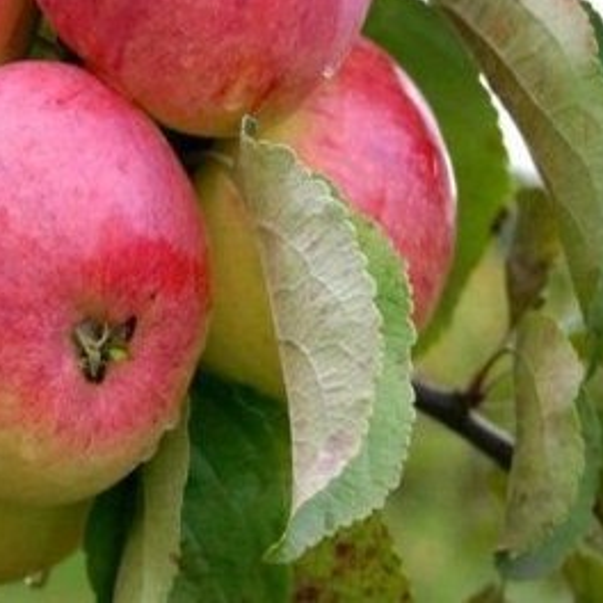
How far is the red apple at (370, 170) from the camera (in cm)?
79.4
